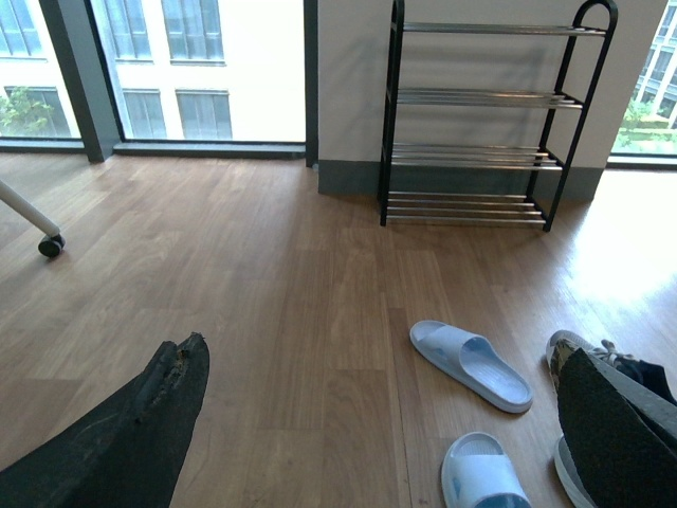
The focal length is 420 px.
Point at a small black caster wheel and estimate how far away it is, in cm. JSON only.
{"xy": [50, 248], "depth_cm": 109.7}
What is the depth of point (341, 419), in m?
0.681
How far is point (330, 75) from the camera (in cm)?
124.9
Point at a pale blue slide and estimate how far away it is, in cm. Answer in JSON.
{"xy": [461, 354], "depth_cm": 74.2}
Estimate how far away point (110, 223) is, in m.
1.247
